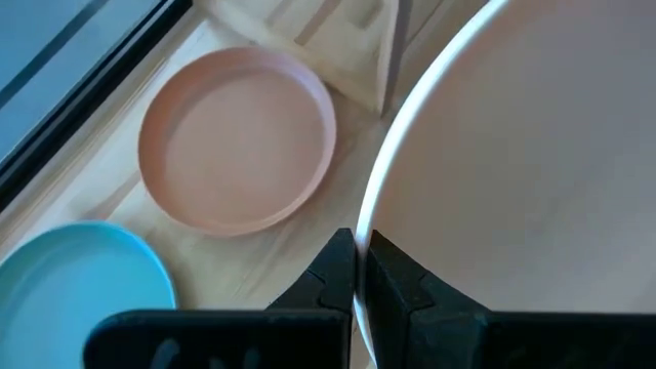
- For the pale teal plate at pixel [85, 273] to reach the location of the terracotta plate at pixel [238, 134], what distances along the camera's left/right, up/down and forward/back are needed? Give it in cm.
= 13.3 right / 12.9 up / 2.6 forward
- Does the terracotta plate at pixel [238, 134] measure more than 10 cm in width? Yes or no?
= Yes
